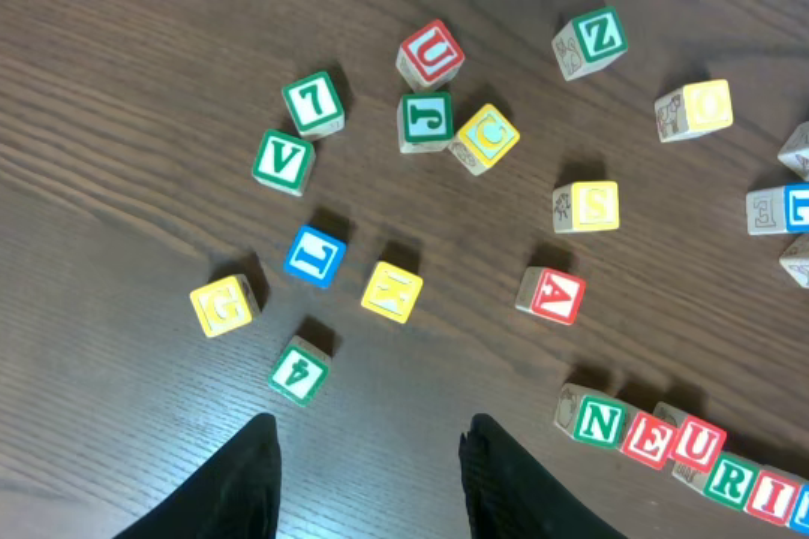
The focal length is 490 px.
1. Hey, in this wrist-cam shot, is the yellow cube @ 396,285 down or up from the red-faced cube @ 652,434?
up
2. Across the image, toward the red-faced cube @ 652,434, which way does the yellow cube @ 396,285 need to go? Left or right?
right
3. Suppose the gripper extends 0.3 meters forward. Do the fingertips end up beyond the point level with the red-faced cube @ 652,434? Write 1 for yes and 0 for no.
1
